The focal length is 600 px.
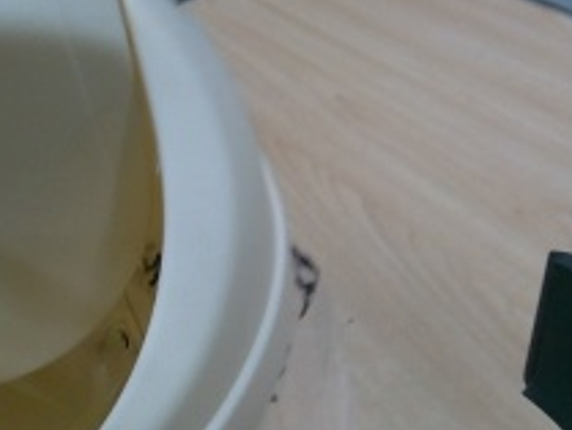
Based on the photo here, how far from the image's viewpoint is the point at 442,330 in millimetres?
261

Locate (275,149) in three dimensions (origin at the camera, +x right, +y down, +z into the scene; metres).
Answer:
(-0.007, -0.036, 0.336)

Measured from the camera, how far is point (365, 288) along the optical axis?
0.273 metres

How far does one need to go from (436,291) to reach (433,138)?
0.351 feet

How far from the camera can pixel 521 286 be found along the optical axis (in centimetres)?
27.8

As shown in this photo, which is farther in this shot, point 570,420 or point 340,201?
point 340,201

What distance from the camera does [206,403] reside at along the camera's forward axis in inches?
3.27

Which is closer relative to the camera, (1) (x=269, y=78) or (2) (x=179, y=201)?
(2) (x=179, y=201)

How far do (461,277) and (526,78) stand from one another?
0.557ft

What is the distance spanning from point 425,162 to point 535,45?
145mm

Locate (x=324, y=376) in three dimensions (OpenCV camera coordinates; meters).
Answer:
(0.015, 0.065, 0.242)

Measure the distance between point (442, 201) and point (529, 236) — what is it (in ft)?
0.141

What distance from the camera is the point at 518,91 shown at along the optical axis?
380 millimetres

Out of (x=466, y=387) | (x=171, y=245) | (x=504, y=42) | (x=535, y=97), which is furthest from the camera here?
(x=504, y=42)

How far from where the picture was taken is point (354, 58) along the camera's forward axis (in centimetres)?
40.1

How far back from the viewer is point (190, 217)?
84mm

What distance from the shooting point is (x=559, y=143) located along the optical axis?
346 mm

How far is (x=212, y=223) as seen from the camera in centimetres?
8.5

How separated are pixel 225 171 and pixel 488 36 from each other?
379 mm

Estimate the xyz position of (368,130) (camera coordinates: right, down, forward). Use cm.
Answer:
(4.5, -4.8, 35.1)

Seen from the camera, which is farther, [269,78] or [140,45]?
[269,78]

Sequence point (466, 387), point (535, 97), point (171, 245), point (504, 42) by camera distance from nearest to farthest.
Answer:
point (171, 245)
point (466, 387)
point (535, 97)
point (504, 42)
